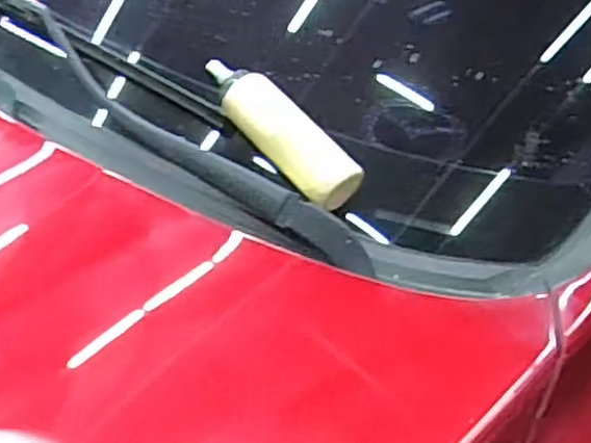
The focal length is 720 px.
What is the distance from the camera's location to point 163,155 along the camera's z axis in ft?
2.425

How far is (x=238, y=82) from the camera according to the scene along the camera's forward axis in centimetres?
71.4

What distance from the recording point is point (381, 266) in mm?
675

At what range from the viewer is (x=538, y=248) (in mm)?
681

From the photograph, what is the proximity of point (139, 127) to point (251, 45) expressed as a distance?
6.06 inches

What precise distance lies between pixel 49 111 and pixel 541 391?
565mm

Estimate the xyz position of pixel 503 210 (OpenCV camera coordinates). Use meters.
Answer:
(0.204, -0.011, 0.702)

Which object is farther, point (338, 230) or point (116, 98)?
point (116, 98)

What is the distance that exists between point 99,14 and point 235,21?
48.64 inches

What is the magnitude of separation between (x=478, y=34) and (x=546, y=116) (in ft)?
0.370

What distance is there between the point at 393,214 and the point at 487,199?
0.093m

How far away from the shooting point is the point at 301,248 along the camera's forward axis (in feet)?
2.200

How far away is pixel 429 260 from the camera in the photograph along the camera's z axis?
0.686m

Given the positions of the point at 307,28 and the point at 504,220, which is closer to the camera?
the point at 504,220

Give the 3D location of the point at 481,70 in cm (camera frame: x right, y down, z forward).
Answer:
(19.2, -15.7, 74.1)

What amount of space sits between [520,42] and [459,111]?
98mm

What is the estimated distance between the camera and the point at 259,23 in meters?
0.785

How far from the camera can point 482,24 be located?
0.750 metres

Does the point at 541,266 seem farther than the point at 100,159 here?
No

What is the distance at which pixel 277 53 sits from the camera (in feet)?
2.567

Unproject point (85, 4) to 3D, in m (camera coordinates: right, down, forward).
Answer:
(-0.545, -0.565, 1.877)
